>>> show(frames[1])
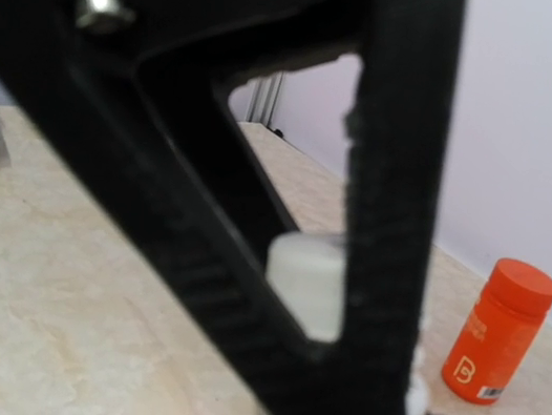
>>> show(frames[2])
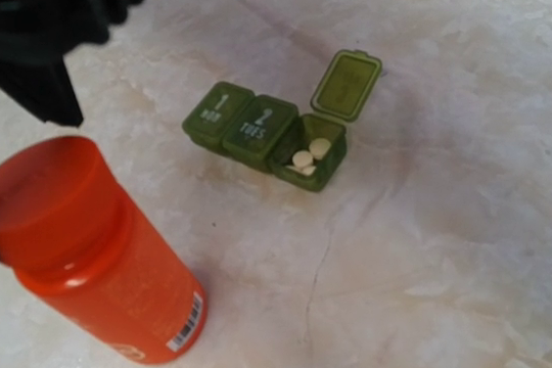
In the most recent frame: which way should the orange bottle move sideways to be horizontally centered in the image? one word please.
Right
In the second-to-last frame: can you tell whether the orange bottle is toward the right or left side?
Right
